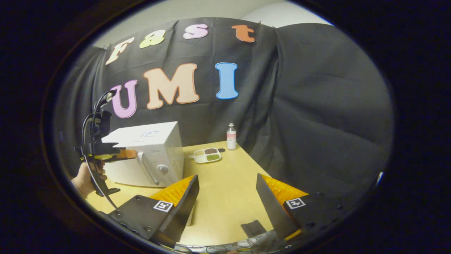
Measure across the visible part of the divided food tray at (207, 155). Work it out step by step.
Real size ≈ 17.1 cm
Edge pixels: (192, 157), (220, 154)
Apparent size = √((220 − 192)² + (157 − 154)²) = 28 px
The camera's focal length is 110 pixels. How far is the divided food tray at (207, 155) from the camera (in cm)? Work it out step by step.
Depth = focal length × real size / apparent size = 110 × 17.1 / 28 = 67.2 cm
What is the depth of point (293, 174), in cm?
70.7
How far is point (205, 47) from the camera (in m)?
0.584
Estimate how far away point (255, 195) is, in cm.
35.1
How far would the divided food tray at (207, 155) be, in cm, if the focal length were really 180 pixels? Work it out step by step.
Depth = focal length × real size / apparent size = 180 × 17.1 / 28 = 109.9 cm
